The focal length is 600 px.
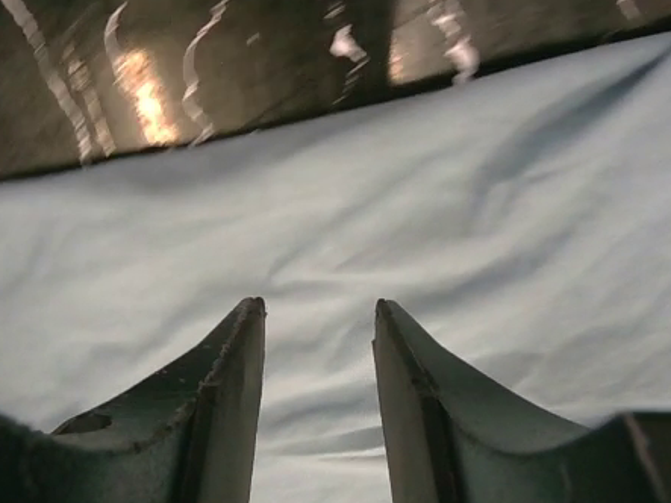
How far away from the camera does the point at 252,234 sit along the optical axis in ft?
0.735

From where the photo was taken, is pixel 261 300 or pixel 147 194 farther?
pixel 147 194

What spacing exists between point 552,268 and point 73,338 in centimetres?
19.9

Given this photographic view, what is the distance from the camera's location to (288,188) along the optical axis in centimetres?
21.4

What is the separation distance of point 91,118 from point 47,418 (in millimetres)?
141

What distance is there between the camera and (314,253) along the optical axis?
0.229 metres

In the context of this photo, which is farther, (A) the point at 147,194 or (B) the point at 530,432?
(A) the point at 147,194

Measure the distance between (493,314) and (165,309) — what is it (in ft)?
0.441

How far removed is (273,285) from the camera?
0.236 meters

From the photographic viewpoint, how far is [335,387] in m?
0.262

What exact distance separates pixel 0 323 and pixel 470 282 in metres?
0.194

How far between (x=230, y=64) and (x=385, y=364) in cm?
12.3

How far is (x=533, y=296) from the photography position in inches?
9.65

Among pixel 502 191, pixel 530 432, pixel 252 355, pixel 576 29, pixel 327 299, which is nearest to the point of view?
pixel 530 432

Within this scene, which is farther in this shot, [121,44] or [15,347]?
[15,347]

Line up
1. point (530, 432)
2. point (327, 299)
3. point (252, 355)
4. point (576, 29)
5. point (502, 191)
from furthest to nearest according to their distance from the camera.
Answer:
point (327, 299) > point (502, 191) > point (576, 29) > point (252, 355) > point (530, 432)

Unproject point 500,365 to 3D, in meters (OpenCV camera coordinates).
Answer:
(0.072, 0.050, 0.263)

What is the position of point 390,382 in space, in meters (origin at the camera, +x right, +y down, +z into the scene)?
(0.011, 0.026, 0.118)

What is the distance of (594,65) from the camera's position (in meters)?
0.197

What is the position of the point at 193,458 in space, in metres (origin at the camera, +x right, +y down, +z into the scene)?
(-0.017, 0.025, 0.071)

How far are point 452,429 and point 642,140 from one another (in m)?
0.179

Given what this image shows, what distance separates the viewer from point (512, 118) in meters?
0.204

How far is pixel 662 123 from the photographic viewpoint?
0.680ft
